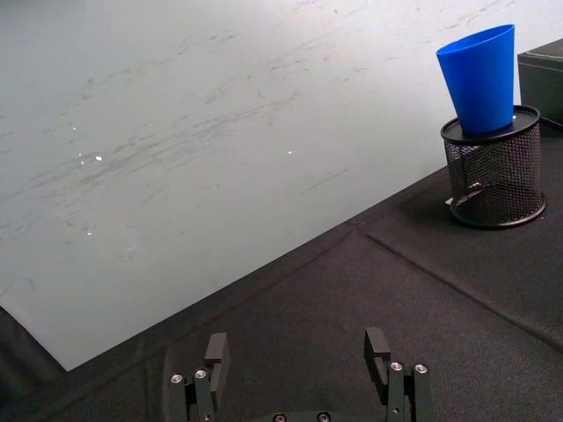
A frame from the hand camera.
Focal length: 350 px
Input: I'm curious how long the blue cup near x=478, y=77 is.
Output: 3.8 in
